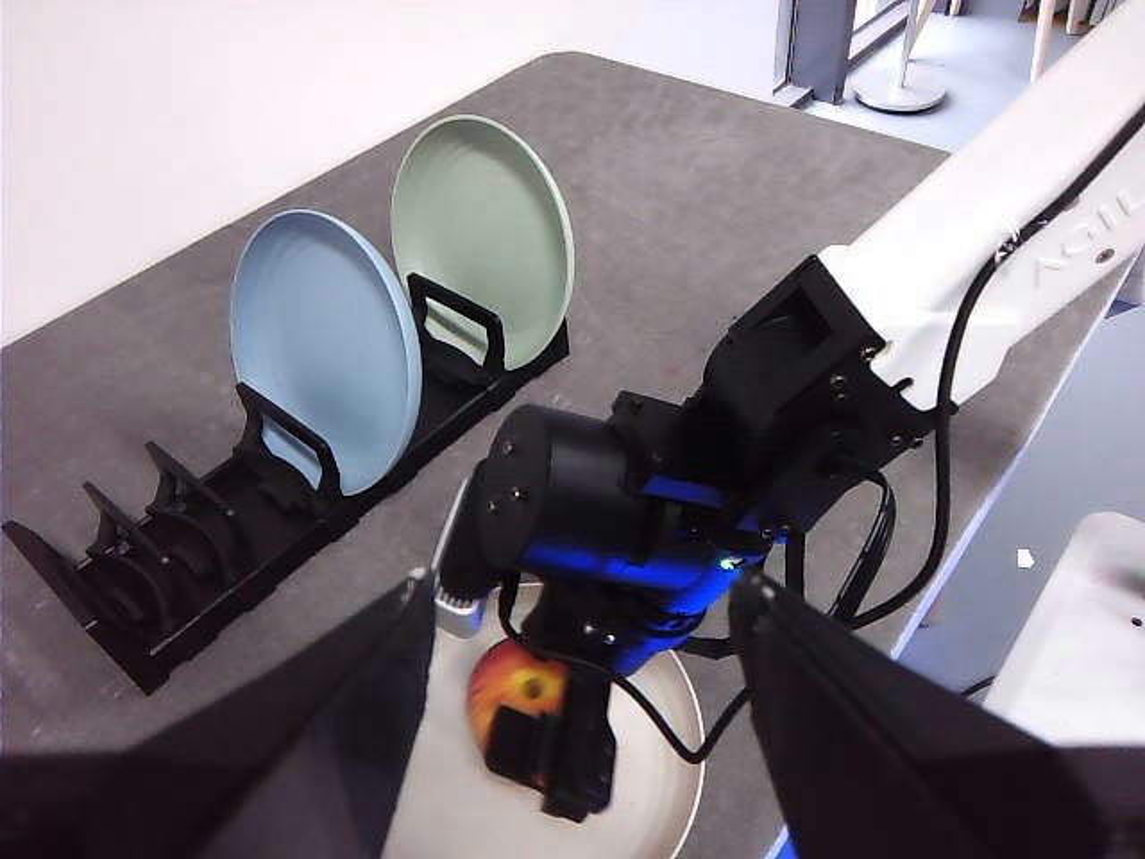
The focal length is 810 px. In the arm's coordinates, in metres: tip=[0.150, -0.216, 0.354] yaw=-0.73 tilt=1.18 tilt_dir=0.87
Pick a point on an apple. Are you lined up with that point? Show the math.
Apple: pixel (510, 689)
Where the gripper would land if it went straight down: below the picture
Error right in the picture: about -0.062 m
Error up in the picture: about 0.158 m
Picture right, in the arm's axes = (cos(yaw), sin(yaw)) = (cos(-0.73), sin(-0.73)) = (0.745, -0.667)
Picture up, in the arm's axes = (-sin(yaw), cos(yaw)) = (0.667, 0.745)
Move = error right * picture right + error up * picture up = -0.062 * (0.745, -0.667) + 0.158 * (0.667, 0.745) = (0.059, 0.159) m
New position = tip + move = (0.150, -0.216) + (0.059, 0.159) = (0.209, -0.057) m
Distance to move = sqrt(0.059^2 + 0.159^2) = 0.170 m
Lined up (within 0.02 m)? 0.170 >= 0.02, so no
